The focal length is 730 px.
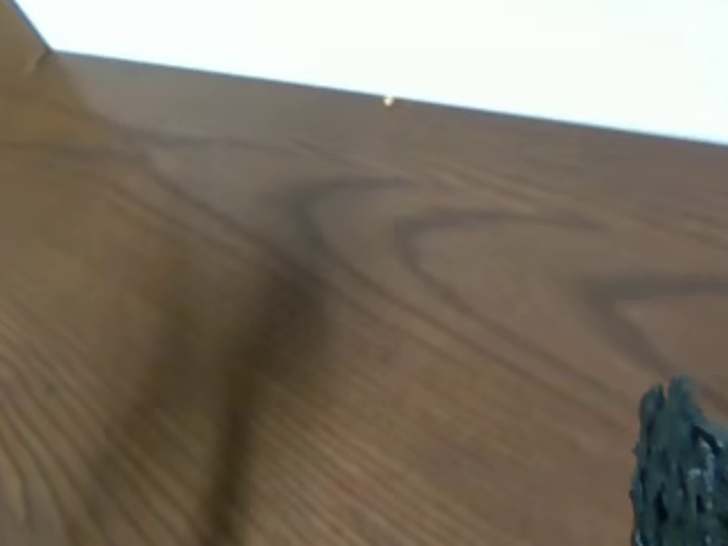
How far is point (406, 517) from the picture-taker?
31.8 cm

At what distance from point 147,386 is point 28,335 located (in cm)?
13.3

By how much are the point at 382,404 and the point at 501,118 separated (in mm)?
196

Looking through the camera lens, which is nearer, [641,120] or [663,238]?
[663,238]

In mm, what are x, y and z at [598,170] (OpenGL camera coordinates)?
(119, 54, -400)

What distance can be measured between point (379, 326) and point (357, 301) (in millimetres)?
23

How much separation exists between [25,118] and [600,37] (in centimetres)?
58.6

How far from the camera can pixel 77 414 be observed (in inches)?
16.60

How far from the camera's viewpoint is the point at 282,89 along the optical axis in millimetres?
563

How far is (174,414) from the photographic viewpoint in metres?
0.396

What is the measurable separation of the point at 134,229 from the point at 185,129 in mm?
107

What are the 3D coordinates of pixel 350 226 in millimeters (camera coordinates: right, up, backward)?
(-10, 28, -441)

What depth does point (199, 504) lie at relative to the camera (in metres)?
0.354

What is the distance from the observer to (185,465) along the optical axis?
14.65 inches

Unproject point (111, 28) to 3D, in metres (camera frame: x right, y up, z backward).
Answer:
(-0.247, 0.241, -0.678)

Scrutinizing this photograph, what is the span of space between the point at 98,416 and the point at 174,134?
26.1 cm

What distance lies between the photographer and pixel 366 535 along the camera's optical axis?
0.318 meters

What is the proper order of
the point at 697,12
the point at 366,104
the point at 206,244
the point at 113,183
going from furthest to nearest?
the point at 113,183, the point at 366,104, the point at 206,244, the point at 697,12

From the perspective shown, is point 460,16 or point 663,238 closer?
point 663,238

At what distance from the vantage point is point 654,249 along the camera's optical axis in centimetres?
36.0

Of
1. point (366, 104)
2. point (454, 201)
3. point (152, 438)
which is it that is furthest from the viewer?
point (366, 104)

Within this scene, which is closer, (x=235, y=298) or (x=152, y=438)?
(x=152, y=438)

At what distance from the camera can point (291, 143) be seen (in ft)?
1.685
